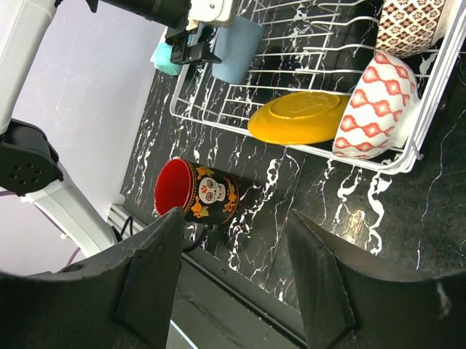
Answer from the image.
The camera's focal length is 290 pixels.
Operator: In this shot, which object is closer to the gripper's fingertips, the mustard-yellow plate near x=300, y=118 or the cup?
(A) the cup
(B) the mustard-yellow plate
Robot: B
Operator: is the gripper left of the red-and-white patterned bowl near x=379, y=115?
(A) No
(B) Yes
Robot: B
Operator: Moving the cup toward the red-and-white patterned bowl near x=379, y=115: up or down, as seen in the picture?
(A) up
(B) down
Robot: A
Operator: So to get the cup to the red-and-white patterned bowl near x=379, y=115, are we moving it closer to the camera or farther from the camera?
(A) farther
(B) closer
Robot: B
